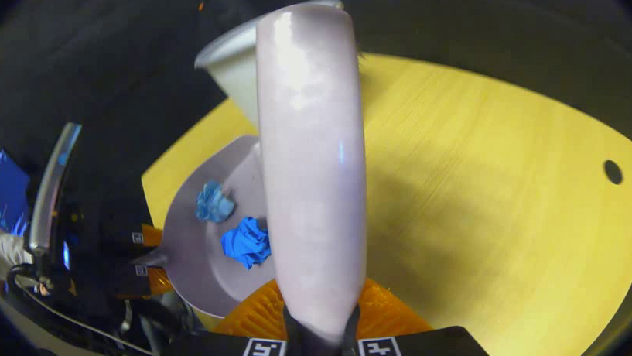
> I need to know if the yellow bench at (499, 201) is closer than 200 millimetres to the camera.
No.
> What's the straight distance from the broom at (313, 178) over to the yellow bench at (499, 201)? Roughly is fine.
Roughly 320 millimetres.
> So how far is the surface at (499, 191) from the surface at (472, 306)? Roughly is fine.
Roughly 183 millimetres.
> What's the depth of the broom at (313, 178) in this frame? Roughly is fine.
Roughly 89 millimetres.
> Let me know the depth of the surface at (499, 191). Roughly is fine.
Roughly 284 millimetres.
> What's the length of the vector from the surface at (479, 178) to the surface at (295, 164)? Roughly is fine.
Roughly 328 millimetres.
> The surface at (442, 266) is how far from the camera? Roughly is fine.
Roughly 266 millimetres.
> Could you estimate how far the surface at (285, 209) is from the camera? Roughly is fine.
Roughly 94 millimetres.
